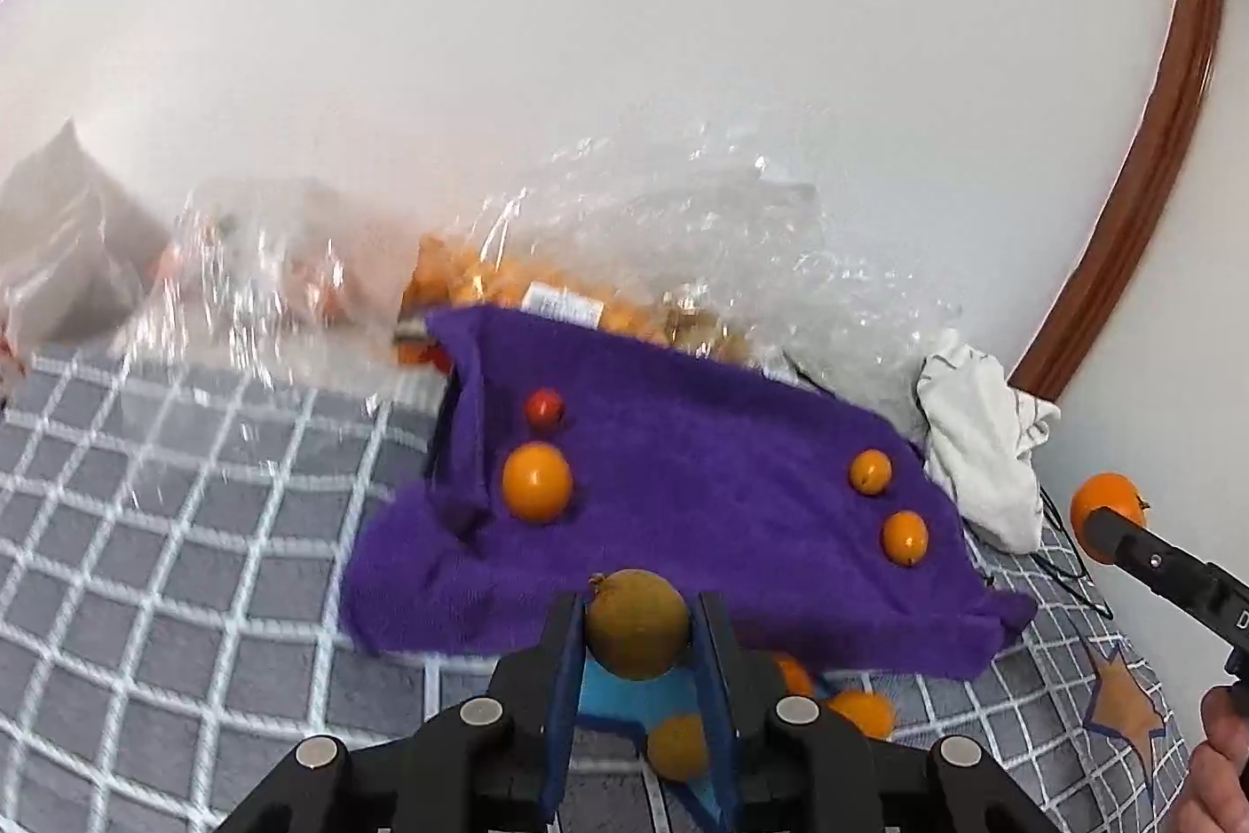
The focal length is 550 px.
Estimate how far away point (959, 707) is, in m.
0.26
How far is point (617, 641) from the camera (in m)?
0.11
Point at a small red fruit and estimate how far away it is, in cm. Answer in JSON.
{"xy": [543, 407], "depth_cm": 29.2}
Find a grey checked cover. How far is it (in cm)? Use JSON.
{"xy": [217, 638], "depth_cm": 15.6}
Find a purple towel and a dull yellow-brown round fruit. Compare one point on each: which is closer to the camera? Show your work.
Purple towel: pixel (711, 474), depth ≈ 33.0 cm
Dull yellow-brown round fruit: pixel (636, 619), depth ≈ 11.3 cm
Depths: 11.3 < 33.0
Closer: dull yellow-brown round fruit
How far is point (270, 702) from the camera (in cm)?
14.9
